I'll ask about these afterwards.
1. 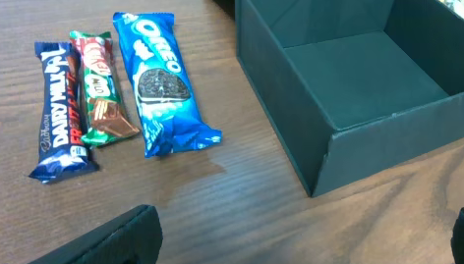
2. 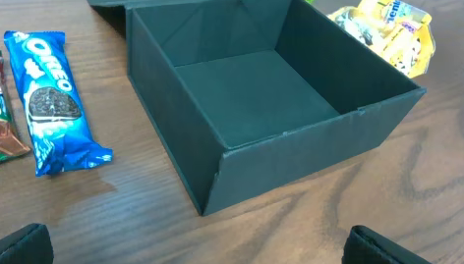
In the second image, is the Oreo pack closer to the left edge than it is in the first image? Yes
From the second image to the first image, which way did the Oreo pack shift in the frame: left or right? Right
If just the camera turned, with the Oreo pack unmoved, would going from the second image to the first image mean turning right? No
